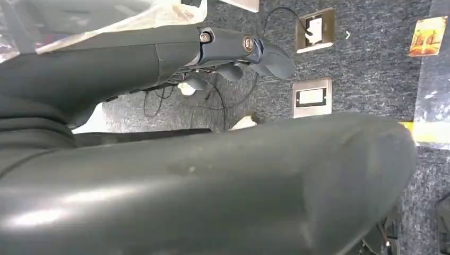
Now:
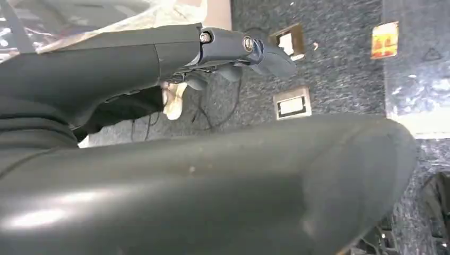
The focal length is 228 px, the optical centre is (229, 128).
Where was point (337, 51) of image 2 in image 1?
[371, 43]
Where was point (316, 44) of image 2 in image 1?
[347, 33]
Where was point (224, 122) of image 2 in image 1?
[238, 105]
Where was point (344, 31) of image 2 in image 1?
[382, 21]
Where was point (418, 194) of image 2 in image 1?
[433, 207]
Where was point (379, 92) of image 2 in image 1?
[410, 93]
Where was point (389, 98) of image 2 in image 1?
[420, 101]
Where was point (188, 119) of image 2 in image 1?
[202, 97]
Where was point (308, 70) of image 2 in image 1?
[334, 60]
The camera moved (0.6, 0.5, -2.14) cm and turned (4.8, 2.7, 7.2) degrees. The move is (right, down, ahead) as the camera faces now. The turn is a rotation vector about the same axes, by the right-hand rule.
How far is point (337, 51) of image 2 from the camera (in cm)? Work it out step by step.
In image 1: (371, 43)
Lens distortion: small
Without the rotation = (371, 43) rotated by (-4.8, -2.7, -7.2) degrees = (343, 51)
Parallax in x = 343 − 337 = 6 px, too small to triangulate
Depth by eye ≈ 66.8 cm
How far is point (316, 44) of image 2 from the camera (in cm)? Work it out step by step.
In image 1: (347, 33)
Lens distortion: small
Without the rotation = (347, 33) rotated by (-4.8, -2.7, -7.2) degrees = (319, 44)
Parallax in x = 319 − 316 = 3 px, too small to triangulate
Depth by eye ≈ 71.1 cm
